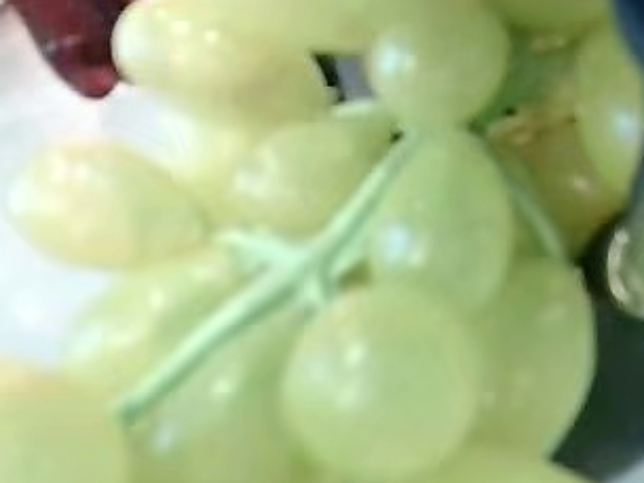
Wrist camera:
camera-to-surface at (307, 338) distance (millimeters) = 72
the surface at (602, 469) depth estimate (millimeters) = 86
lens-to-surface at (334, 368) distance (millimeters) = 68
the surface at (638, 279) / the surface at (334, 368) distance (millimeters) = 33
